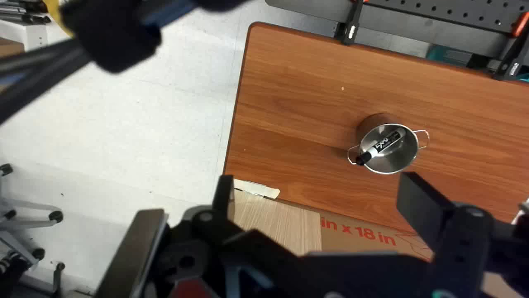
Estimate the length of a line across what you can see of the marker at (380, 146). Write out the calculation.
Actual span ≈ 11.2 cm
Opposite edges: (356, 163), (404, 130)
Span in the image = √((404 - 356)² + (163 - 130)²) = 58 px
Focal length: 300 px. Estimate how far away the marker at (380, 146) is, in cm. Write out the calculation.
Depth = focal length × actual span / span in the image = 300 × 11.2 / 58 = 57.9 cm
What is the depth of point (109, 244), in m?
2.020
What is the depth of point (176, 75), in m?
1.461
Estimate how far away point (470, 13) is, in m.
0.496
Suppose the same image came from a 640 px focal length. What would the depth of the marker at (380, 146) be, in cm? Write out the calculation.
Depth = focal length × actual span / span in the image = 640 × 11.2 / 58 = 123.6 cm
